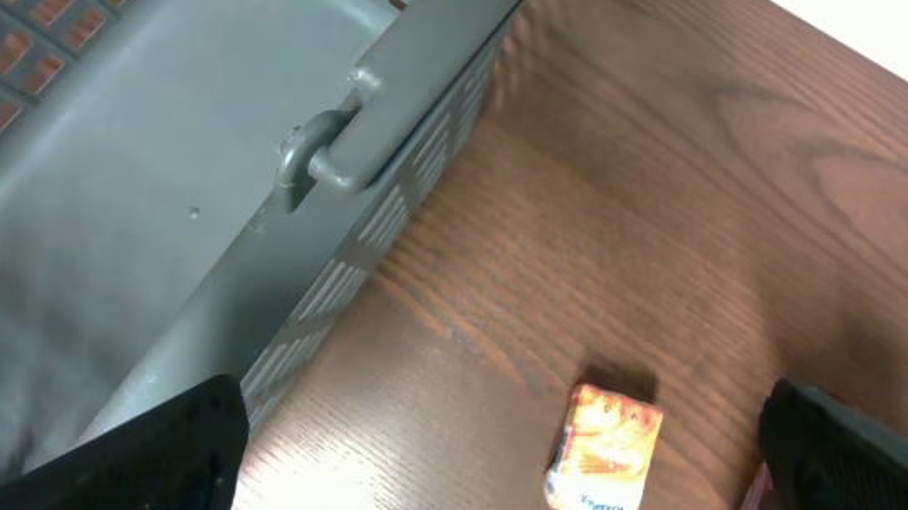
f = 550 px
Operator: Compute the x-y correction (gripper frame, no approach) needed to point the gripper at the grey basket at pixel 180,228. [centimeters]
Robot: 21.2 cm to the left; 9.3 cm down
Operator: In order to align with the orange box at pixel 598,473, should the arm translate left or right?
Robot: Right
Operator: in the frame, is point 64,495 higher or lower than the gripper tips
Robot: Lower
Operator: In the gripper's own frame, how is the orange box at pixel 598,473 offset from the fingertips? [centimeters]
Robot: 5.8 cm to the right; 20.7 cm down; 15.1 cm forward
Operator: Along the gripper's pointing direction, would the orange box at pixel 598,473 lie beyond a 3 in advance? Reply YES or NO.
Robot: YES
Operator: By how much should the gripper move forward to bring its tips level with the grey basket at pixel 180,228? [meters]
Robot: 0.247 m
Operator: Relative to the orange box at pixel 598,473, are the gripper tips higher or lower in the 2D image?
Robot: Higher
